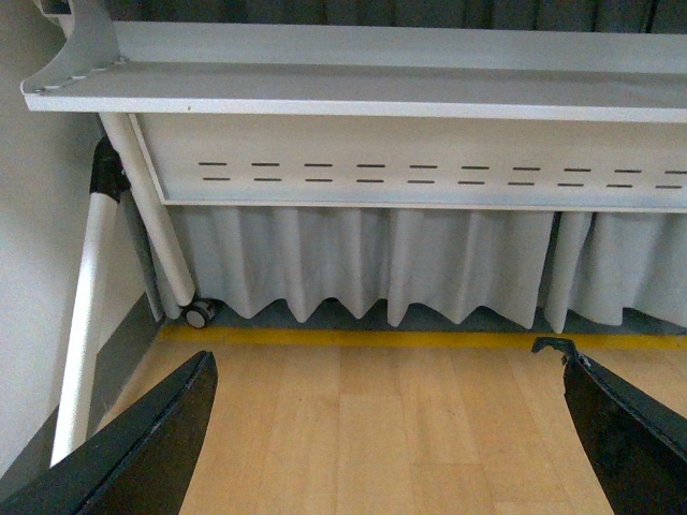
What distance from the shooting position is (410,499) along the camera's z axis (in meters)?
0.645

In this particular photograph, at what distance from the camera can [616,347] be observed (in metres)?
0.915

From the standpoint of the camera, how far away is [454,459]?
701 mm

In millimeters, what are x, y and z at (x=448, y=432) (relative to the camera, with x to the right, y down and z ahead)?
(183, 295, 743)

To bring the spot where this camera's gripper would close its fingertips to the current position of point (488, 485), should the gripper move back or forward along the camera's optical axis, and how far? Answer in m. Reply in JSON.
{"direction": "forward", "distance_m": 0.562}

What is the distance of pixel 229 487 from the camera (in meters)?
0.652

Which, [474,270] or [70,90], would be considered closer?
[70,90]

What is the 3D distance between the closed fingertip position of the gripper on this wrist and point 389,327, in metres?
0.859

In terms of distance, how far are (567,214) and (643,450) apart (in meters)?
0.830

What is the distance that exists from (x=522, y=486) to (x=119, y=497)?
2.441 ft

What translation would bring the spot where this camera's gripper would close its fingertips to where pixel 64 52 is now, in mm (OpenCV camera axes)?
(-370, -296, 449)

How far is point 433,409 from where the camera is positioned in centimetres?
78.4

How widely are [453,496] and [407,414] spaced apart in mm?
157

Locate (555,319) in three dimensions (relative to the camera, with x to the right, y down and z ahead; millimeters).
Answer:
(461, 121, 926)

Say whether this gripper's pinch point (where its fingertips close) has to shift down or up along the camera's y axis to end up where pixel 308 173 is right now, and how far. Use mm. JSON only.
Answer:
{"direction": "up", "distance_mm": 182}

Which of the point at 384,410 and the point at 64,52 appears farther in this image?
the point at 384,410

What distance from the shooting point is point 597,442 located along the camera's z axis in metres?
0.087

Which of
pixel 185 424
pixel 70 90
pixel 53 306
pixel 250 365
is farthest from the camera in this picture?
pixel 250 365

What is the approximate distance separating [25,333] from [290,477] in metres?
0.451

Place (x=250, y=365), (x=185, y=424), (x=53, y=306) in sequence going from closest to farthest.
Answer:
(x=185, y=424) < (x=53, y=306) < (x=250, y=365)

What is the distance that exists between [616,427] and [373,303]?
34.70 inches

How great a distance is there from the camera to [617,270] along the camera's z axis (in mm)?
860

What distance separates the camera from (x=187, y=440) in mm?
86

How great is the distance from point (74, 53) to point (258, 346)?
58.4 cm

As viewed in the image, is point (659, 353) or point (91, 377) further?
point (659, 353)

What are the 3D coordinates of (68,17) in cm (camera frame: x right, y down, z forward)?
(-37.4, -33.5, 57.8)

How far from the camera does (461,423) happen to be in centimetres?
76.0
